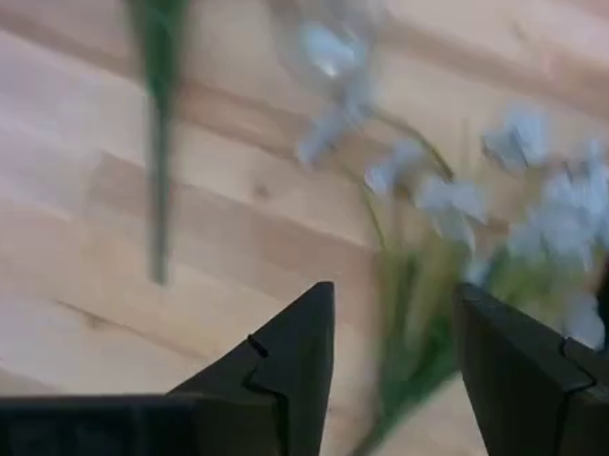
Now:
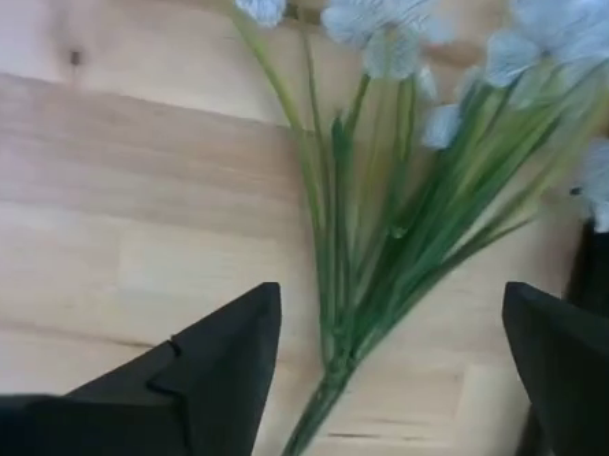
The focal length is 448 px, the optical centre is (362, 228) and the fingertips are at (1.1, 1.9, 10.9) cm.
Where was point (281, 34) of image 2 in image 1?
[387, 202]
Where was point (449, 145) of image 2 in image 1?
[482, 283]
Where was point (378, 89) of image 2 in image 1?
[440, 242]
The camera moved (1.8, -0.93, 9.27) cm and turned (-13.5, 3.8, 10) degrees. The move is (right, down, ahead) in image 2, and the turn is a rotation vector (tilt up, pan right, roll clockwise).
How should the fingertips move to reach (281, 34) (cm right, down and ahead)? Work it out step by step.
Same point in image 1: (387, 202)
Lens distortion: small
Without the rotation = (387, 202) rotated by (13.5, -3.8, -10) degrees = (343, 92)
Shift in x = 343 - 281 = 62 px
Pixels from centre = 343 - 362 = -19 px
Depth = (focal length * move right - pixels from centre * move ahead) / shift = (448 * 1.8 - (-19) * 9.27) / 62 = (806.4 - (-176.13)) / 62 = 982.53 / 62 = 15.8 cm
Right of the camera = (x - centre x) * depth / focal length = (281 - 362) * 15.8 / 448 = -2.9 cm
Down from the camera = (y - centre y) * depth / focal length = (34 - 228) * 15.8 / 448 = -6.8 cm
Offset = (right, down, depth) - fingertips = (-2.9, -6.8, 15.8) - (1.1, 1.9, 10.9) = (-4.0, -8.7, 4.9) cm
Between the fingers? no
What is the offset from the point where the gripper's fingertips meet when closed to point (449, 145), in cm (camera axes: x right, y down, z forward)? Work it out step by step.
Same point in image 1: (482, 283)
Lens distortion: small, but there's too little parallax to triangulate reliably
Depth ~ 17.4 cm
Right of the camera = (x - centre x) * depth / focal length = (449 - 362) * 17.4 / 448 = 3.4 cm
Down from the camera = (y - centre y) * depth / focal length = (145 - 228) * 17.4 / 448 = -3.2 cm
Offset = (right, down, depth) - fingertips = (3.4, -3.2, 17.4) - (1.1, 1.9, 10.9) = (2.3, -5.1, 6.5) cm
Between the fingers? no
